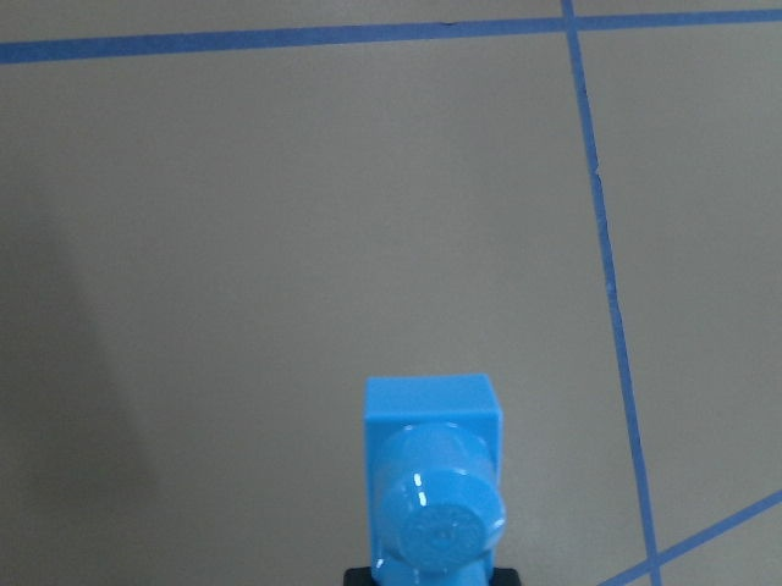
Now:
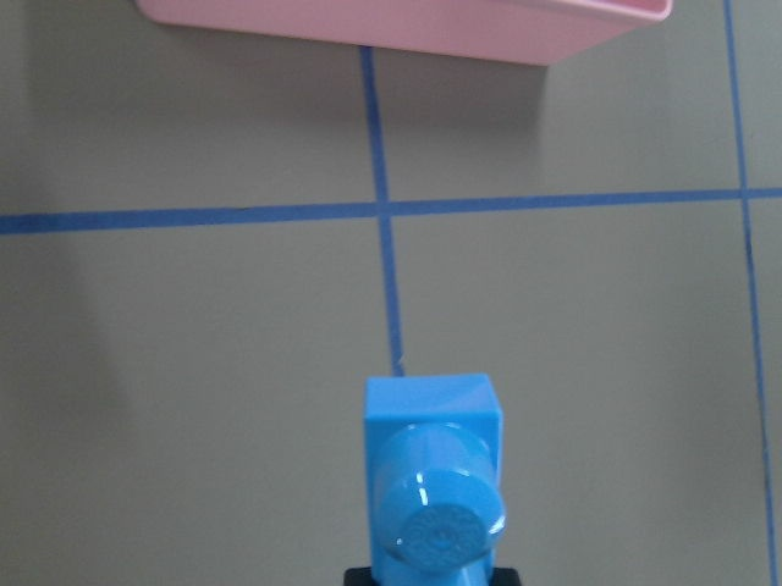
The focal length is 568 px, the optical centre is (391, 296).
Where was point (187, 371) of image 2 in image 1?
[449, 155]
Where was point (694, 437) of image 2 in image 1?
out of view
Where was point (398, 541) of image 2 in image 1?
moved
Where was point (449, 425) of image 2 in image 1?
moved
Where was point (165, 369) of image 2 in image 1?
[432, 153]
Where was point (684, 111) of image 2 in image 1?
out of view
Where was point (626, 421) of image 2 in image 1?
out of view
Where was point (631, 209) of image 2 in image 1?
out of view
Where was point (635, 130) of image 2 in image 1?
out of view
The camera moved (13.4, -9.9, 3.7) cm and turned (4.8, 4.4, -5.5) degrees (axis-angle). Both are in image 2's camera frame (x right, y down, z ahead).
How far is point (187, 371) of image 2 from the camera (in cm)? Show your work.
Match in image 1: (449, 155)
Lens distortion: small
Without the rotation = (449, 155) rotated by (-4.8, -4.4, 5.5) degrees = (415, 209)
Shift in x = 415 − 187 = 228 px
Pixels from centre = 415 − 391 = 24 px
Depth = (focal length × move right − pixels from centre × move ahead) / shift = (568 × 13.4 − 24 × 3.7) / 228 = (7611.2 − 88.8) / 228 = 7522.4 / 228 = 33.0 cm
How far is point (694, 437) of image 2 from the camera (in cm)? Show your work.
Match in image 1: out of view, so can't triangulate
Depth ≈ 52.5 cm
